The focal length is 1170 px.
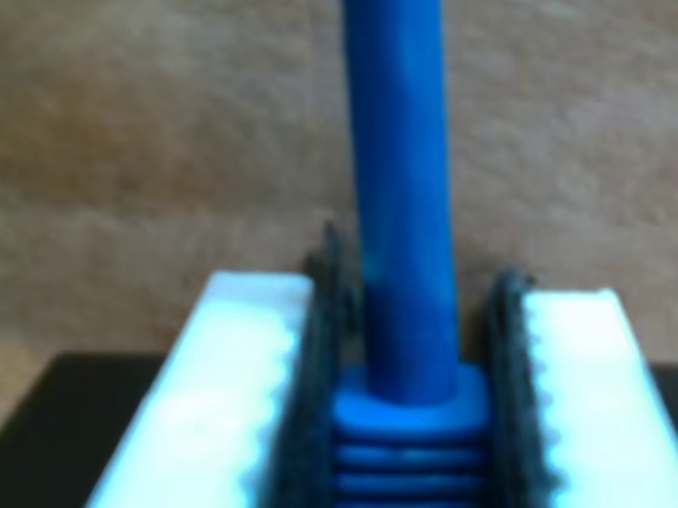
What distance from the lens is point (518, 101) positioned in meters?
0.090

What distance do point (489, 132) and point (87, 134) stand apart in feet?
0.101

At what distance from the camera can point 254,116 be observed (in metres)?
0.092

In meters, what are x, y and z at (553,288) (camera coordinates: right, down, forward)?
(0.017, 0.003, 0.094)

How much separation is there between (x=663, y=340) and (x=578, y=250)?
1.1 centimetres

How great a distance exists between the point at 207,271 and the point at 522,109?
0.028 meters

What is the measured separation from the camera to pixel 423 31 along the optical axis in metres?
0.082

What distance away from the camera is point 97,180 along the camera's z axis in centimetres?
9.5

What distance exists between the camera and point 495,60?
0.293 ft

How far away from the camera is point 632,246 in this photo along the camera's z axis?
0.092 metres

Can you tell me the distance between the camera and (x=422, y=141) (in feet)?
0.277

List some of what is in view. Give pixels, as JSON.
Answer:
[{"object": "cable", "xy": [398, 203]}]

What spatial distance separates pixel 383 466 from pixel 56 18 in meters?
0.041

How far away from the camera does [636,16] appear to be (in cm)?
8.7

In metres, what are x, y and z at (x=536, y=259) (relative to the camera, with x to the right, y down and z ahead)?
(0.016, 0.000, 0.094)
